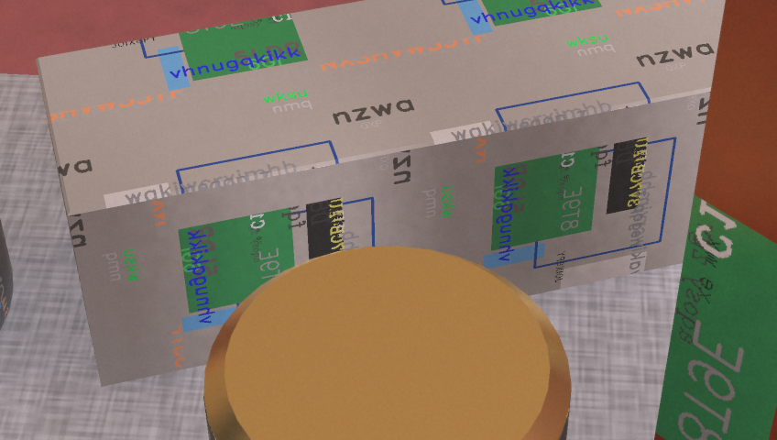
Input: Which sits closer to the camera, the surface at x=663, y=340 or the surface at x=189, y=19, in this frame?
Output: The surface at x=663, y=340.
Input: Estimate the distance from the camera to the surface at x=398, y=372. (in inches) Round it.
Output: 12 inches.
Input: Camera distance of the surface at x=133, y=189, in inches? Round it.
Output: 17 inches.
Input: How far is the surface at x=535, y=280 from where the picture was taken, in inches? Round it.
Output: 19 inches.
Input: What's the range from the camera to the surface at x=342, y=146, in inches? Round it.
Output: 17 inches.
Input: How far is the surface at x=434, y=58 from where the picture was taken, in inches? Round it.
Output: 18 inches.
